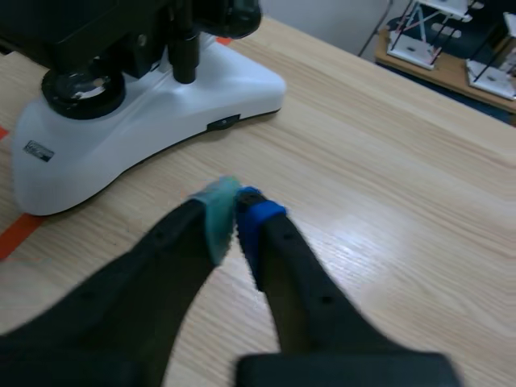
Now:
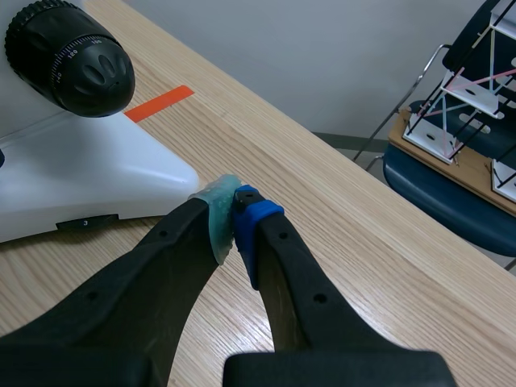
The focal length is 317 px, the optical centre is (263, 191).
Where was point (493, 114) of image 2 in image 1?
[464, 15]
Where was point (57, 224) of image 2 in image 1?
[208, 125]
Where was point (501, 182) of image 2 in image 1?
[475, 77]
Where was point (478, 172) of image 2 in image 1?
[455, 72]
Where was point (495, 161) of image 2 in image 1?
[469, 60]
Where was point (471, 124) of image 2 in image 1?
[443, 32]
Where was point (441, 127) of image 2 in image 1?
[419, 38]
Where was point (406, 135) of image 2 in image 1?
[390, 51]
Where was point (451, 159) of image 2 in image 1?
[432, 64]
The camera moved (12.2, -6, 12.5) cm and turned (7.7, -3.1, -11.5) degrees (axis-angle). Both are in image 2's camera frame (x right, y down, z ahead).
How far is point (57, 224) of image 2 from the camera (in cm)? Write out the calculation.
In image 1: (208, 125)
Lens distortion: small
Without the rotation = (208, 125) rotated by (-7.7, 3.1, 11.5) degrees = (236, 161)
Parallax in x = 236 − 57 = 179 px
Pixels from centre = 236 − 263 = -27 px
Depth = (focal length × move right − pixels from centre × move ahead) ÷ parallax = (317 × 12.2 − (-27) × 12.5) ÷ 179 = (3867.4 − (-337.5)) ÷ 179 = 4204.9 ÷ 179 = 23.5 cm
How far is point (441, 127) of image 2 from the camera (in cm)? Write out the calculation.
In image 1: (419, 38)
Lens distortion: small
Without the rotation = (419, 38) rotated by (-7.7, 3.1, 11.5) degrees = (456, 118)
Parallax in x = 456 − 441 = 15 px
Pixels from centre = 456 − 263 = 193 px
Depth = (focal length × move right − pixels from centre × move ahead) ÷ parallax = (317 × 12.2 − 193 × 12.5) ÷ 15 = (3867.4 − 2412.5) ÷ 15 = 1454.9 ÷ 15 = 97.0 cm
